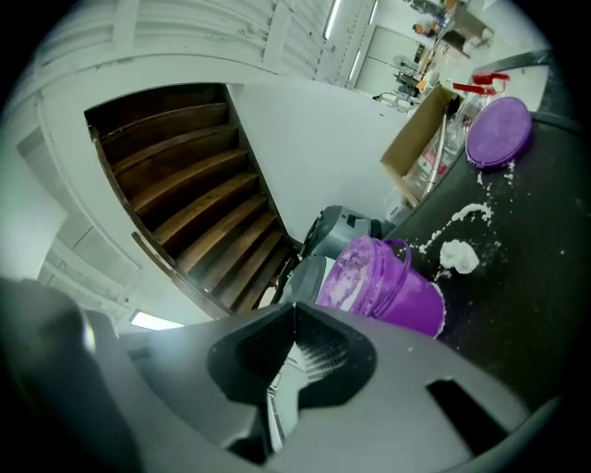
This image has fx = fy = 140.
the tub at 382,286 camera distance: 12.3 centimeters.
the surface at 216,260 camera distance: 119.3 centimeters.
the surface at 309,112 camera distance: 94.4 centimeters.
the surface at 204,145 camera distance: 96.8 centimeters.
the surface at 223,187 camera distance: 118.9 centimeters.
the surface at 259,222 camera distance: 162.1 centimeters.
